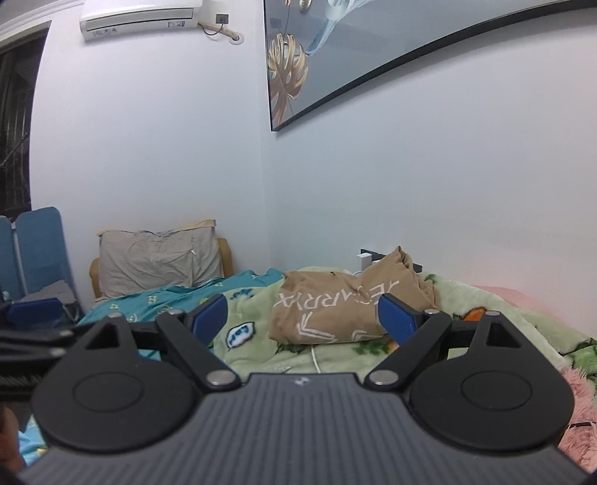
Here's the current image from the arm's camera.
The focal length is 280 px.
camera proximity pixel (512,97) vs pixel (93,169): Pixel (512,97)
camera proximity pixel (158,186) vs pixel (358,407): Pixel (358,407)
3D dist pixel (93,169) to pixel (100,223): 0.31 meters
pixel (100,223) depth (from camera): 1.28 meters
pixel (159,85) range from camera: 1.29 meters
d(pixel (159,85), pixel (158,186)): 0.61 meters
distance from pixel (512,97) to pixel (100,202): 1.77 meters
